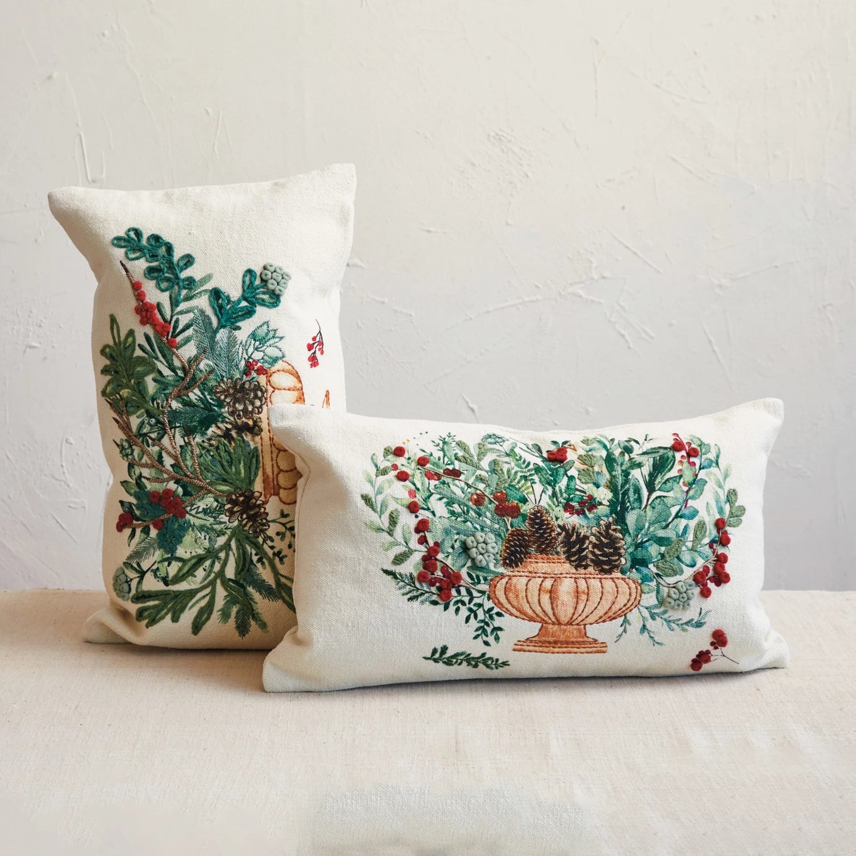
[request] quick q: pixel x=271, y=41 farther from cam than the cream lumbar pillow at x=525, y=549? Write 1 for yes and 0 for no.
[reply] 1
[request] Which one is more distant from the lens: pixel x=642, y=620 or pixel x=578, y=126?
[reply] That's pixel x=578, y=126.
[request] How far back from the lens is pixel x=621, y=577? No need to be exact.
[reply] The depth is 1.6 meters.
